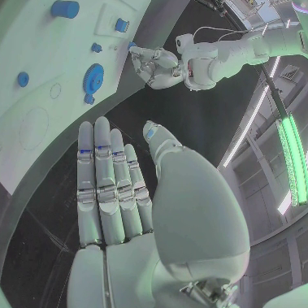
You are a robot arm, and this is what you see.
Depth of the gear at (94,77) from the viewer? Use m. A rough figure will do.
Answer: 0.20 metres
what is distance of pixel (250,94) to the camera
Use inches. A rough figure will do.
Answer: 36 inches
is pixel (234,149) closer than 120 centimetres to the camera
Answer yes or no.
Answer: No
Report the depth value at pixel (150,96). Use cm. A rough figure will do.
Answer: 94 centimetres
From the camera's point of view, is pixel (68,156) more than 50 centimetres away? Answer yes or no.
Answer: Yes
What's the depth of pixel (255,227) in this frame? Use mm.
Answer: 1592 millimetres
